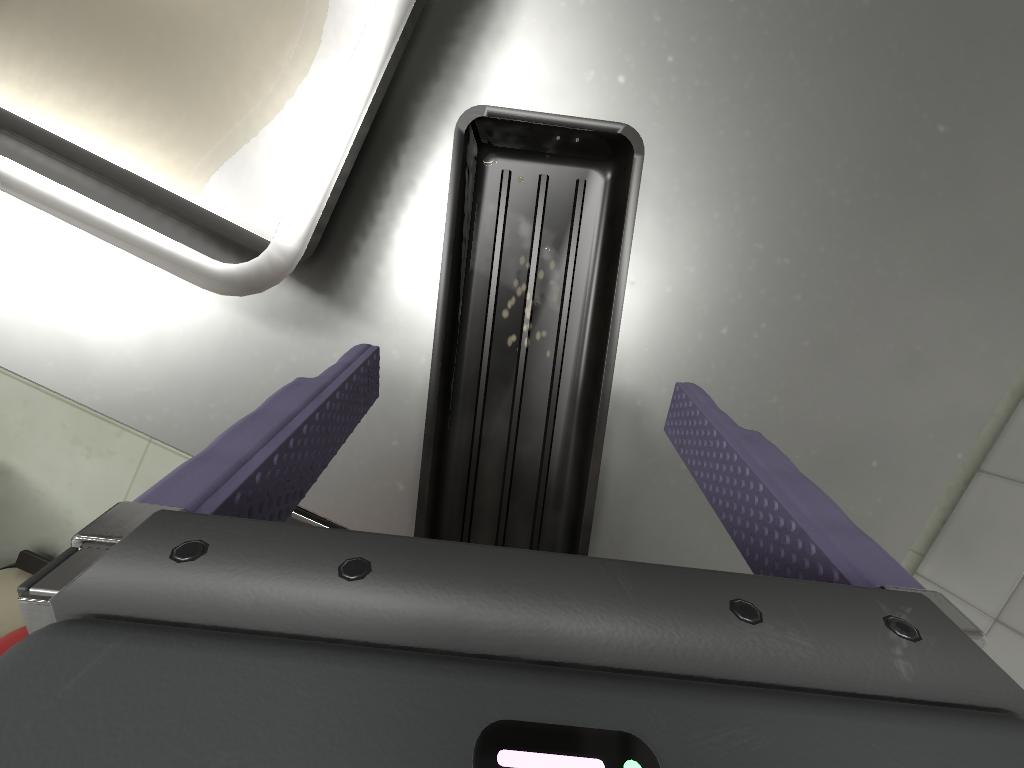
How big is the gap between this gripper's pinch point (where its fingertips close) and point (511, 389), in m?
0.080

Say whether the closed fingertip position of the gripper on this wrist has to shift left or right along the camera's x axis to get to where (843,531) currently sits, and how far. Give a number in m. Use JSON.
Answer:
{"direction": "right", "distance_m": 0.073}

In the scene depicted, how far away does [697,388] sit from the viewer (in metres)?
0.198

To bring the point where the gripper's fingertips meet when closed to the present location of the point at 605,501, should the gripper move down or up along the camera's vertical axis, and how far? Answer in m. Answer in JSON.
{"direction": "down", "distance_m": 0.073}

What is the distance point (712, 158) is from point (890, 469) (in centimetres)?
22.5

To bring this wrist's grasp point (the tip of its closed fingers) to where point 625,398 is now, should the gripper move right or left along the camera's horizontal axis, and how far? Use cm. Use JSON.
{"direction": "right", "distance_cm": 6.5}

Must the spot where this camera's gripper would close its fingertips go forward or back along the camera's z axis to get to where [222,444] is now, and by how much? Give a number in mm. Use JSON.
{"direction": "back", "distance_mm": 93}

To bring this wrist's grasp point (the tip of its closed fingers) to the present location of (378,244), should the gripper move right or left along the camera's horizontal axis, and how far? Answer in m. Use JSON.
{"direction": "left", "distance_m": 0.086}

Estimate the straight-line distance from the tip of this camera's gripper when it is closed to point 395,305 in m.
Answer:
0.120

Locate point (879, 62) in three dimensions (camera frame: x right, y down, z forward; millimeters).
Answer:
(213, -187, 273)

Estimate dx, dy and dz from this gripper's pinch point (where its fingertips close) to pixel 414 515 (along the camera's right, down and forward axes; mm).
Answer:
(-68, 82, 91)

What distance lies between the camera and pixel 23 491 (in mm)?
1174

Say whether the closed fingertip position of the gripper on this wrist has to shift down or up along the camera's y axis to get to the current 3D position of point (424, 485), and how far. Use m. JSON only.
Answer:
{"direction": "down", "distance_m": 0.055}

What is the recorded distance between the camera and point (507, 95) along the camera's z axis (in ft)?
0.895

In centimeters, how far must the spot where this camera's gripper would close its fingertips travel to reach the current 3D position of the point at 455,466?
10.7

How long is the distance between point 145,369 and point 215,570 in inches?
11.42

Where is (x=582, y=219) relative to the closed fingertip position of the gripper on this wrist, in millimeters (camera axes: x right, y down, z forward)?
(36, -99, 70)

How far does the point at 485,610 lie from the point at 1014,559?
4.966 feet

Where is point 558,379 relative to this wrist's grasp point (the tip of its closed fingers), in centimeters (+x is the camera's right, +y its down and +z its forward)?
(2.2, -0.5, 7.6)

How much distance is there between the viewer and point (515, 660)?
0.060 meters
